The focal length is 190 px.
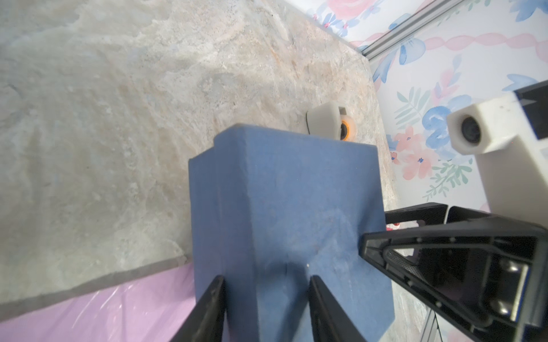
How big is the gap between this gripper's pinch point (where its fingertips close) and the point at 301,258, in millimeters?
21

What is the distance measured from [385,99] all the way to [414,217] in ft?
1.846

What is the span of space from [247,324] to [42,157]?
0.165 meters

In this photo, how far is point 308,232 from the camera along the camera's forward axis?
94mm

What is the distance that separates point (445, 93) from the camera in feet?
1.665

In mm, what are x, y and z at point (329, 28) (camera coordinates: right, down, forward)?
(140, -322, 455)

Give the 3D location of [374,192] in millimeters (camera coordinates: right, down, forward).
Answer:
(80, 13, 147)

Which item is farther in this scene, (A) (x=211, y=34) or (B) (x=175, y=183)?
(A) (x=211, y=34)

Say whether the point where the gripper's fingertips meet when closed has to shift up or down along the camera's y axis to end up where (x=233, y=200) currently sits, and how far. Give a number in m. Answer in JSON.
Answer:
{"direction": "up", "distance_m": 0.040}

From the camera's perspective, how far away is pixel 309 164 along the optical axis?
10.0cm

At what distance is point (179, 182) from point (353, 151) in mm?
151

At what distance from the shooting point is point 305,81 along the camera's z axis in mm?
341

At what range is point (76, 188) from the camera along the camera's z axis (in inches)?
5.30

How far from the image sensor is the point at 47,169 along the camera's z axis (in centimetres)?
12.7

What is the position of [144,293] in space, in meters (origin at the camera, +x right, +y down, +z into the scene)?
(-0.096, 0.085, 0.146)

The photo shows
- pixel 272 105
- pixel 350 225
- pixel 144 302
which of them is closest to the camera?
pixel 350 225

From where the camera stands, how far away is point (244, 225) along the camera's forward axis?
74mm

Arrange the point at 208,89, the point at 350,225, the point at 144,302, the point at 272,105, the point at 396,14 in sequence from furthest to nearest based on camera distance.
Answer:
1. the point at 396,14
2. the point at 272,105
3. the point at 208,89
4. the point at 144,302
5. the point at 350,225

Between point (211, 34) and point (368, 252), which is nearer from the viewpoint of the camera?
point (368, 252)

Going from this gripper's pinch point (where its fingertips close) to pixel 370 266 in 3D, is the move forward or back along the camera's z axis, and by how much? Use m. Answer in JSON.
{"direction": "forward", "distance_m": 0.038}

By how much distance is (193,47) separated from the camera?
21.2cm

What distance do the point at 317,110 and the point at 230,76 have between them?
146 millimetres

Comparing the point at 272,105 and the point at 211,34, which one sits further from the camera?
the point at 272,105

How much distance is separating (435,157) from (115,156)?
0.699 metres

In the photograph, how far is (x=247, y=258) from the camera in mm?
74

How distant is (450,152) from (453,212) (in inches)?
19.03

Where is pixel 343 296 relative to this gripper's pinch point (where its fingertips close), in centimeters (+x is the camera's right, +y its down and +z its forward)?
(4.2, 1.5, 1.4)
